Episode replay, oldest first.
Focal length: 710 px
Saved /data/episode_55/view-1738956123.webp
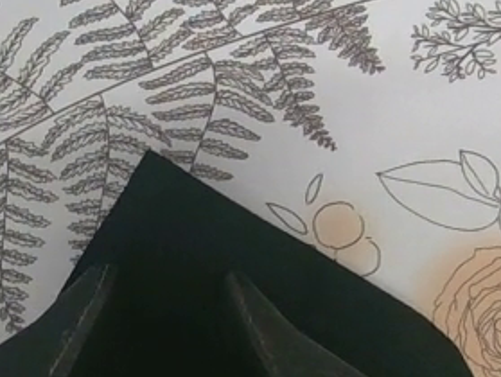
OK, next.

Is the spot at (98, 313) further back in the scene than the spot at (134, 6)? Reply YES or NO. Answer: NO
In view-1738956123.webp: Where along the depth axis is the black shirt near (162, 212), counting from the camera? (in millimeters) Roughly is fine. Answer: 152mm
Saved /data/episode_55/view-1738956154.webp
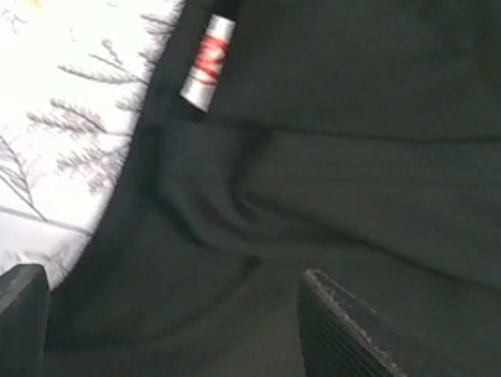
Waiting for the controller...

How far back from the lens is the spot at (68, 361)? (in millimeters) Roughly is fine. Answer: 221mm
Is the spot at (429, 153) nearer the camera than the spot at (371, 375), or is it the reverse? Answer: the spot at (371, 375)
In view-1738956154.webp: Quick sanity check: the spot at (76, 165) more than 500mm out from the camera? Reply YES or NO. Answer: NO
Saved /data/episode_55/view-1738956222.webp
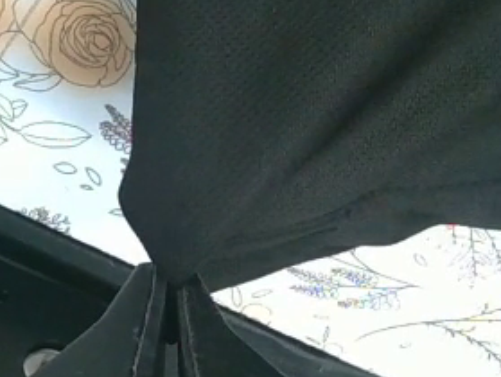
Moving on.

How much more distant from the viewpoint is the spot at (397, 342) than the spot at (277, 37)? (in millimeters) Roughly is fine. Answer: 58mm
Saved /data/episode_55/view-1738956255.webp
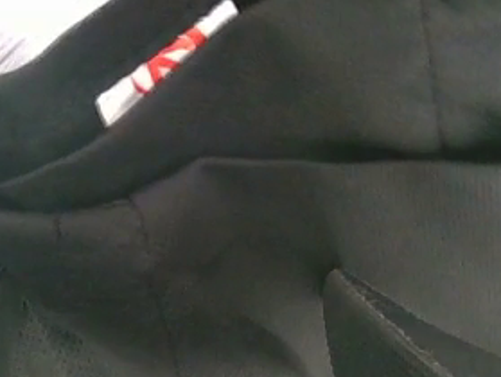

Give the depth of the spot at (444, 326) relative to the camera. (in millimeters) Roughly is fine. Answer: 162mm
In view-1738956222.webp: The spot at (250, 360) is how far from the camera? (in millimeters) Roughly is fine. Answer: 95mm
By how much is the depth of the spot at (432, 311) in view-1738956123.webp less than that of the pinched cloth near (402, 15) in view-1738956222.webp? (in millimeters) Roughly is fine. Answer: 24mm
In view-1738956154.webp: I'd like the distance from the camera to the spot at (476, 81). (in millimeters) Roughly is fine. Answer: 248mm
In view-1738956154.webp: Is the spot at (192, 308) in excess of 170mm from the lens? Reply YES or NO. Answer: YES
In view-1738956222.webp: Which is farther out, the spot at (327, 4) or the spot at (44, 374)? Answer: the spot at (327, 4)
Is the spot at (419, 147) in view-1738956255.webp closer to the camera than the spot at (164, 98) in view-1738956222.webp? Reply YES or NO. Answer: YES
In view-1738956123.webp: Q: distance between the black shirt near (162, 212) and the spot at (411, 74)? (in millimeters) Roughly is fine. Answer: 60mm
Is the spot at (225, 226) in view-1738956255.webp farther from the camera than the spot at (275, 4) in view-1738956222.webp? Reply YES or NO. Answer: NO
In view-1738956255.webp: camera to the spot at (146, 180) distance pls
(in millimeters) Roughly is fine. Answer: 134mm
